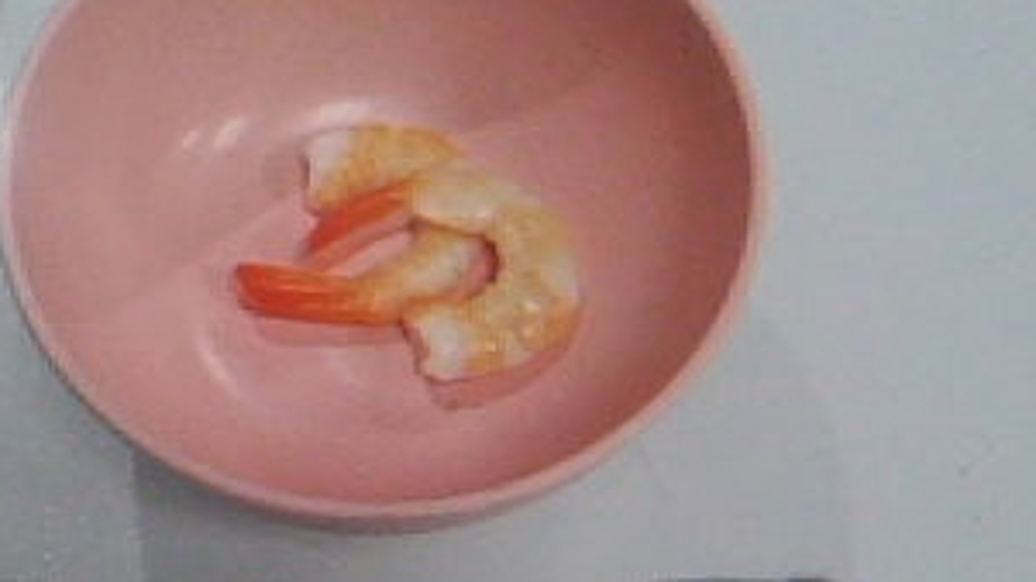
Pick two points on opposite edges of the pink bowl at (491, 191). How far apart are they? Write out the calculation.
Actual span ≈ 13.2 cm
Edges: (1, 191), (758, 191)
Span in pixels = 758 - 1 = 757 px
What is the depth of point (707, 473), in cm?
33.2
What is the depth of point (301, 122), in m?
0.347
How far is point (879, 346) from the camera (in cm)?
34.2
